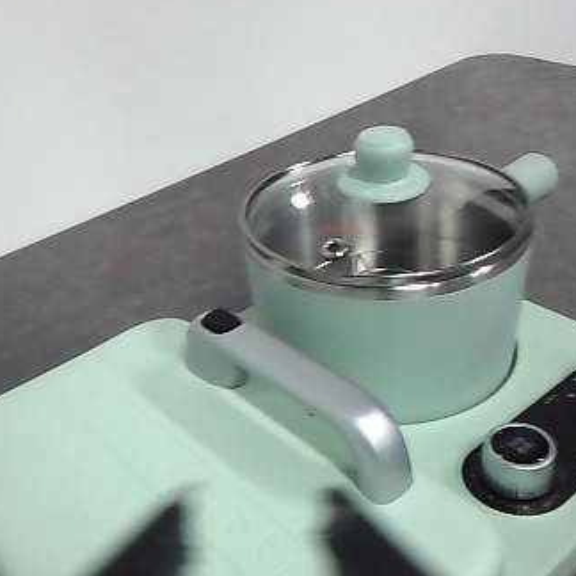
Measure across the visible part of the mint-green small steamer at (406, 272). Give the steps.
Actual size ≈ 15.0 cm
Edges: (244, 234), (520, 300)
Size in pixels = sqrt((520 - 244)^2 + (300 - 234)^2) = 284 px
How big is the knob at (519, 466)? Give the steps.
Actual size ≈ 3.6 cm
Edges: (519, 424), (519, 498)
Size in pixels = 498 - 424 = 74 px
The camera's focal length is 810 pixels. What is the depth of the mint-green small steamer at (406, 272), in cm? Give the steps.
Distance from the camera = focal length * actual size / size in pixels = 810 * 15.0 / 284 = 42.8 cm
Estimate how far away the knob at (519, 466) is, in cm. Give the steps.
Distance from the camera = focal length * actual size / size in pixels = 810 * 3.6 / 74 = 39.4 cm
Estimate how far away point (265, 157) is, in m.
0.89
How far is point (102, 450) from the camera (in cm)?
39.0
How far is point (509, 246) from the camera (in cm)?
40.1
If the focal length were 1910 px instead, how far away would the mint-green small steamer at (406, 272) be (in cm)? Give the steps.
Distance from the camera = focal length * actual size / size in pixels = 1910 * 15.0 / 284 = 100.9 cm
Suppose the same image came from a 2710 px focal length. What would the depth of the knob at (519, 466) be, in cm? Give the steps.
Distance from the camera = focal length * actual size / size in pixels = 2710 * 3.6 / 74 = 131.8 cm
